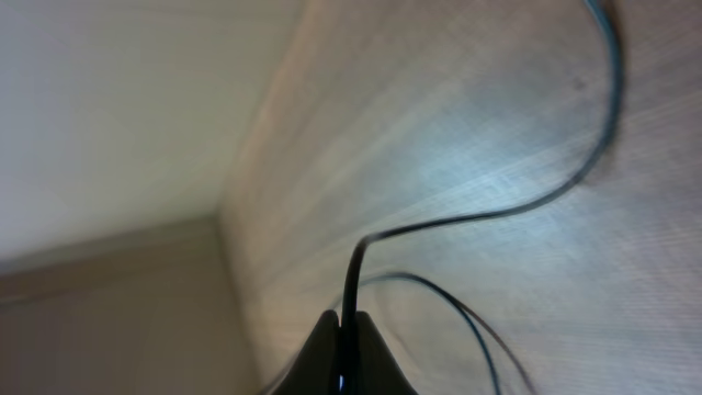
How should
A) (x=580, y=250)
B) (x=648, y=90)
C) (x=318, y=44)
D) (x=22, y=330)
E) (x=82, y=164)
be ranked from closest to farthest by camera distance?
(x=648, y=90), (x=580, y=250), (x=318, y=44), (x=82, y=164), (x=22, y=330)

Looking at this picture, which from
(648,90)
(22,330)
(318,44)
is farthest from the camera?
(22,330)

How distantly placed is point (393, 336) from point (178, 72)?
1.217 feet

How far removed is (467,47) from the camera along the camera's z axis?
0.678ft

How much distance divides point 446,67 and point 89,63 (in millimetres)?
349

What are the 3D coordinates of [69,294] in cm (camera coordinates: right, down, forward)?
(-69.1, 24.3, 87.5)

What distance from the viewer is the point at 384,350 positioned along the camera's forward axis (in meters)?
0.07

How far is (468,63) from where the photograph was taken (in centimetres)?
20.9

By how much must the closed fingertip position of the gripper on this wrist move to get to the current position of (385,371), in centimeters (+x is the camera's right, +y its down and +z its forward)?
(0.7, -0.4, -3.3)

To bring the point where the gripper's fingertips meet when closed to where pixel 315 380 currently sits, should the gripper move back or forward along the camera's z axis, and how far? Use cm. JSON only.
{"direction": "back", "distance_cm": 3.5}

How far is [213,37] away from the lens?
14.58 inches

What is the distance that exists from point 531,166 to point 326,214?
0.829 ft

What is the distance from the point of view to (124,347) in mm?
889

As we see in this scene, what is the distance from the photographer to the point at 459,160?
23.1 centimetres

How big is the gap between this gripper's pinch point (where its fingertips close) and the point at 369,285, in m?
0.27

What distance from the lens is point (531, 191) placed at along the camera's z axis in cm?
19.3

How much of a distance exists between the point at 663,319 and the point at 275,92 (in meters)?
0.42

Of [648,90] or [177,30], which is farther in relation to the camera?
[177,30]

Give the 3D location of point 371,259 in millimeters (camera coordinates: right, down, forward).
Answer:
(23, 61, 347)

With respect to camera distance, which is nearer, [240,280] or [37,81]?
[37,81]

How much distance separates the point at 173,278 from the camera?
38.33 inches

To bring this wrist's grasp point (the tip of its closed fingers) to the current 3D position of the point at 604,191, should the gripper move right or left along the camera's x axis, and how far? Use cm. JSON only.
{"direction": "right", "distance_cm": 11.9}

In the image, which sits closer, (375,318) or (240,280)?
(375,318)

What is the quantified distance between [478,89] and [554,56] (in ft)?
0.15

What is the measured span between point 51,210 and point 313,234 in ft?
1.84

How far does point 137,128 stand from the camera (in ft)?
1.62

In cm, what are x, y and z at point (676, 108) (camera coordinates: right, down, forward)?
(12.7, -3.4, 13.6)
